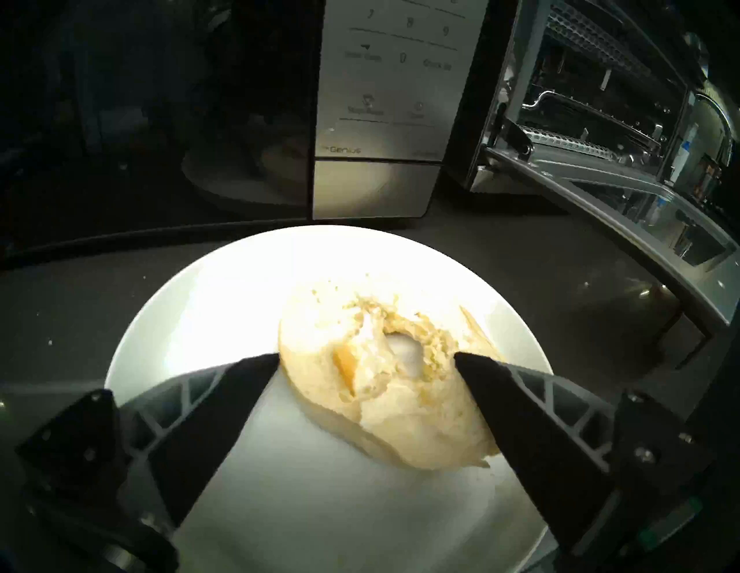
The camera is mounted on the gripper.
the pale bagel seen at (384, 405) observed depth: 93 millimetres.
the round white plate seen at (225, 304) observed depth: 129 millimetres.
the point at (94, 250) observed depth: 154 millimetres.
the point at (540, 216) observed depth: 284 millimetres.
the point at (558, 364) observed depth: 150 millimetres.
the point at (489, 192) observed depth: 228 millimetres.
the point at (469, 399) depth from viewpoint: 97 millimetres.
